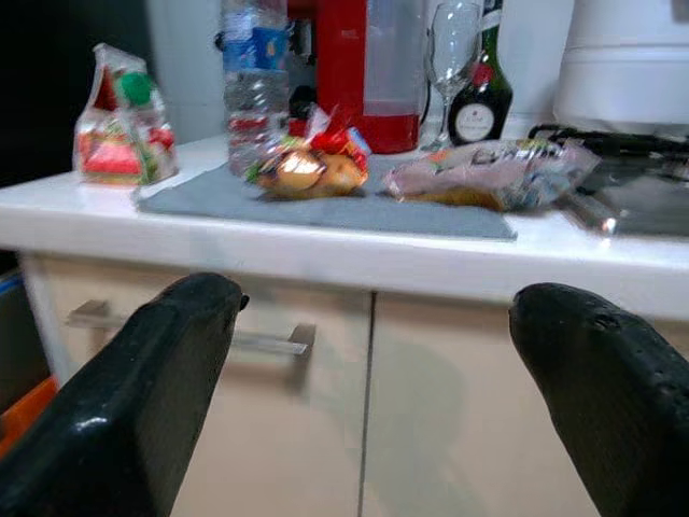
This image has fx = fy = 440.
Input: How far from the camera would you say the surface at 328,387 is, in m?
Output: Around 0.365m.
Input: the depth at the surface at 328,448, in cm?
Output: Approximately 39.4cm.
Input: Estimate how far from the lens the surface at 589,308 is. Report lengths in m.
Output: 0.079m.
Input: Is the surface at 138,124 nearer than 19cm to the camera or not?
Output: no
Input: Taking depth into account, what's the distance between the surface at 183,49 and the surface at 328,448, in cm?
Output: My estimate is 80.6cm.
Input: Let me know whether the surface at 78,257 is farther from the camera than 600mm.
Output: no
